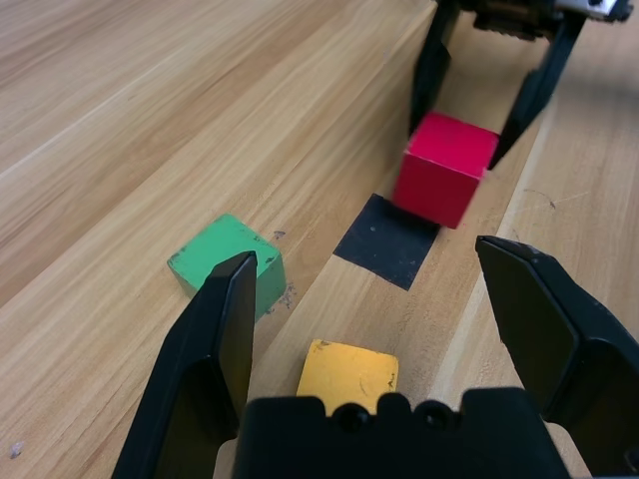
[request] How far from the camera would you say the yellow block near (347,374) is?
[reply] Depth: 0.163 m.
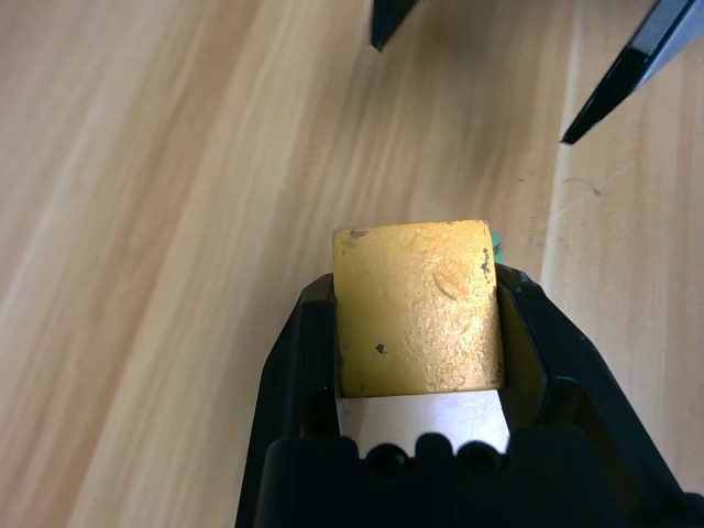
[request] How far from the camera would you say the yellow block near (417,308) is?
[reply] Depth: 0.104 m.
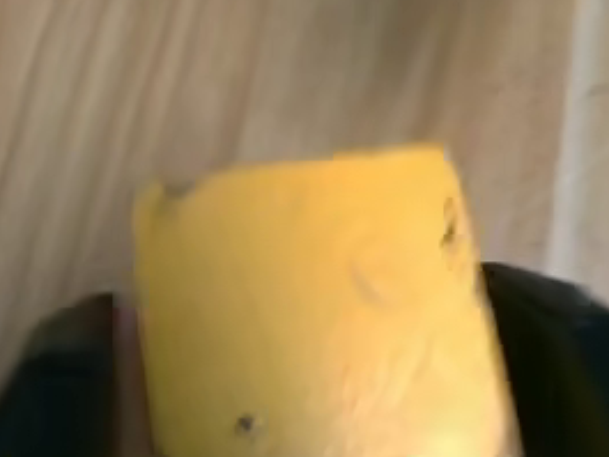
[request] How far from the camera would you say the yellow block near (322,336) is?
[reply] Depth: 0.103 m.
